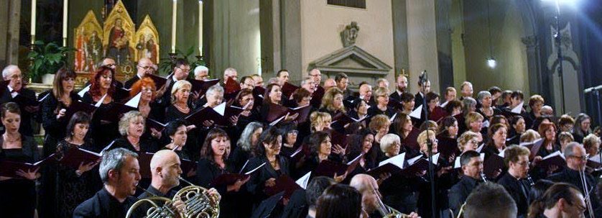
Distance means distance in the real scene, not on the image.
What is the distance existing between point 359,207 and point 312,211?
2.46 ft

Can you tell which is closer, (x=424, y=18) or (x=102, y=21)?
(x=424, y=18)

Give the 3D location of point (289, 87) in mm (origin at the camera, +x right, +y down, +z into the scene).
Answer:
(-117, -226, 6848)

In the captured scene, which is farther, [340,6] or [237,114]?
[340,6]

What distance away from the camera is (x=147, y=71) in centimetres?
589

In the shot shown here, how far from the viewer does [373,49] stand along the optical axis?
1056cm

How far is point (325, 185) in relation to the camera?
3330mm

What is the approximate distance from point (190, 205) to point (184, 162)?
3.62ft

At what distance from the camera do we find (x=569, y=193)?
10.4 ft

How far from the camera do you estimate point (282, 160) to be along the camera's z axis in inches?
195

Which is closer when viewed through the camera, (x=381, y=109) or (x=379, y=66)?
(x=381, y=109)

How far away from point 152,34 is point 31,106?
4315 millimetres

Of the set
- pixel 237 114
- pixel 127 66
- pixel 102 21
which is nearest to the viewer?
pixel 237 114

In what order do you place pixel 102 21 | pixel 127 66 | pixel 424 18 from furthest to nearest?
1. pixel 102 21
2. pixel 424 18
3. pixel 127 66

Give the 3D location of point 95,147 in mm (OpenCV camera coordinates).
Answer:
(-1483, 274, 4707)

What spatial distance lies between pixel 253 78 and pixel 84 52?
277 centimetres

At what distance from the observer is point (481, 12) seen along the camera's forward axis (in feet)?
52.3

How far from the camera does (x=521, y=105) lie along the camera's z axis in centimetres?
793

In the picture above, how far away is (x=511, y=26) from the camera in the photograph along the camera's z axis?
49.8ft

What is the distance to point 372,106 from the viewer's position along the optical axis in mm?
7078

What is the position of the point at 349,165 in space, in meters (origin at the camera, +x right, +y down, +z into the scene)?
(0.36, 0.42, 4.88)

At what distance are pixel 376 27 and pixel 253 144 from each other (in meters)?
6.16

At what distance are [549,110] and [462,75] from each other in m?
8.01
